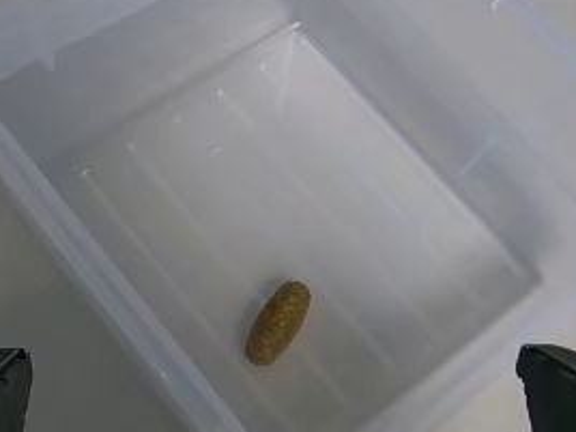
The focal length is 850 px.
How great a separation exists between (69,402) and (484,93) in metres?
0.12

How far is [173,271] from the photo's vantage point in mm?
194

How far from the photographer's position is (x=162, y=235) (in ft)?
0.65

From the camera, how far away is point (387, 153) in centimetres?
21.9

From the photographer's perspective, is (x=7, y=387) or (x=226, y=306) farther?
(x=226, y=306)

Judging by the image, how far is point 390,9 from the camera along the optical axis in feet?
0.72

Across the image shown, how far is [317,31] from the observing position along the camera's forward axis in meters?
0.23

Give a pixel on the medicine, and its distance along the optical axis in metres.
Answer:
[280,321], 0.181 metres

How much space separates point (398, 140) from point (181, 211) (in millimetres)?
59

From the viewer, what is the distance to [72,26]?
0.635 feet

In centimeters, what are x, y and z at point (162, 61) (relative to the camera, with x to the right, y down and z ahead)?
(-3.1, -3.7, 21.1)

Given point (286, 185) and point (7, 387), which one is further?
point (286, 185)

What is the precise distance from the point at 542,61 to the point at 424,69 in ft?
0.09

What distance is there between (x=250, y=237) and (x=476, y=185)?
0.185 feet

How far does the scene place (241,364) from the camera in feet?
0.61

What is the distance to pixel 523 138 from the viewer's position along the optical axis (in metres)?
0.21

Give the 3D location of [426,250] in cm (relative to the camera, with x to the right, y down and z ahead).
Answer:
(3.3, 0.9, 20.7)
